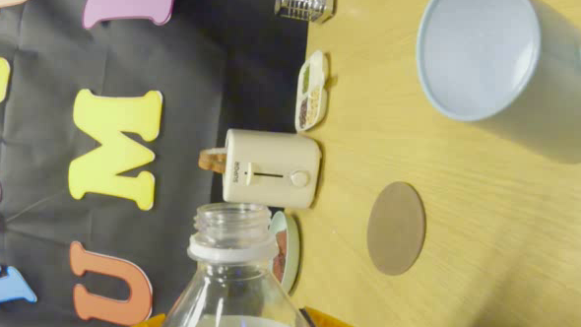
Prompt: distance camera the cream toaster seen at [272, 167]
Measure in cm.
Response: About 53.4 centimeters from the camera.

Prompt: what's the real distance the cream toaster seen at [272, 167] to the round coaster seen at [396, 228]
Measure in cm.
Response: That's roughly 27.2 centimeters.

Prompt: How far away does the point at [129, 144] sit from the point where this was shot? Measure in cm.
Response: The point at [129, 144] sits about 78.9 centimeters away.

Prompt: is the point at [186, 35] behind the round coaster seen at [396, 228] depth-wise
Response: yes

